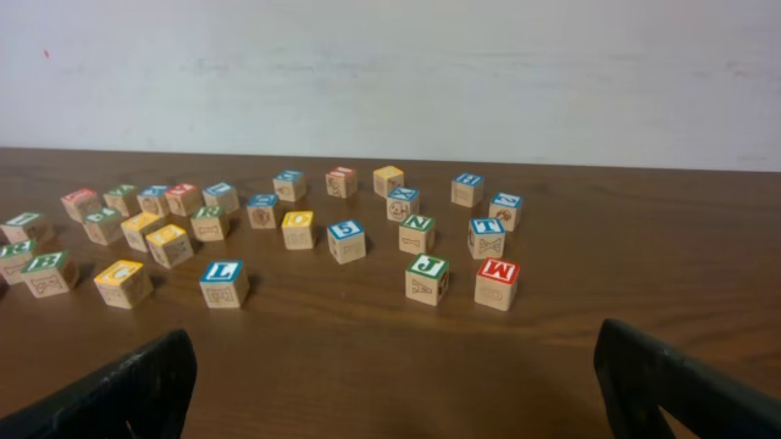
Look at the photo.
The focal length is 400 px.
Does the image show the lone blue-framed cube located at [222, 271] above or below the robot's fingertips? The lone blue-framed cube located at [222, 271] appears above the robot's fingertips in the image.
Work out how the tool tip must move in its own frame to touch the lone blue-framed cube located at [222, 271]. It's 14.7 cm left, 11.8 cm down and 22.6 cm forward in the gripper's frame.
